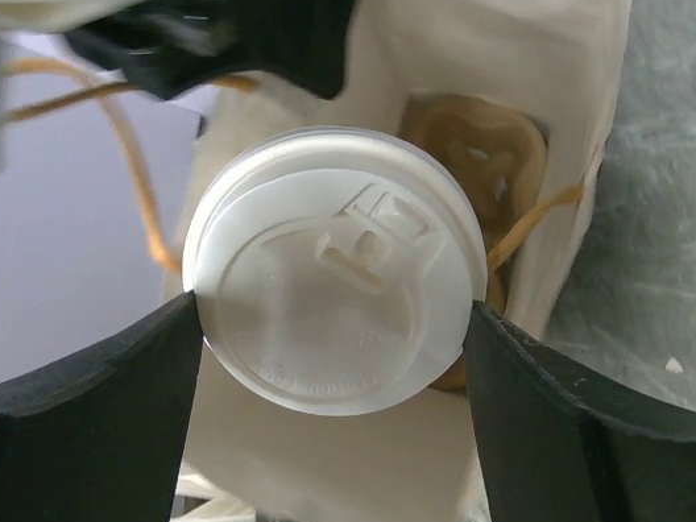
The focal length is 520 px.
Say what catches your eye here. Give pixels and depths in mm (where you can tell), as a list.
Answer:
- takeout coffee (334, 280): 137 mm
- paper bag (523, 49)

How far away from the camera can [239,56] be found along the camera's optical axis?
157 mm

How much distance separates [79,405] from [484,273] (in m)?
0.097

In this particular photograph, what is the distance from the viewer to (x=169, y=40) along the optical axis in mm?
132

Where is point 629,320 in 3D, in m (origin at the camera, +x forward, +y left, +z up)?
(0.347, -0.192, -0.041)

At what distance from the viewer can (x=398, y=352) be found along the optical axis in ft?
0.468

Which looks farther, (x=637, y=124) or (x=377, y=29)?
(x=637, y=124)

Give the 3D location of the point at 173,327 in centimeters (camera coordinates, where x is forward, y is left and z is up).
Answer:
(11.9, 4.0, -1.5)

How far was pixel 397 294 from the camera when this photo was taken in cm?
13.6

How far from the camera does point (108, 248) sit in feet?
2.390

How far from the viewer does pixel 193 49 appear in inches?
5.28

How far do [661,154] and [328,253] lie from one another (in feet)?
1.034

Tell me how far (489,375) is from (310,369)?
51mm

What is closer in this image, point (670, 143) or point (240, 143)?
point (240, 143)

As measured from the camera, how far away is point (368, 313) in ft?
0.457

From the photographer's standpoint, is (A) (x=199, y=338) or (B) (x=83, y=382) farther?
(A) (x=199, y=338)

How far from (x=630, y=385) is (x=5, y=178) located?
2.364 feet

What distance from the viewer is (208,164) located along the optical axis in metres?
0.213
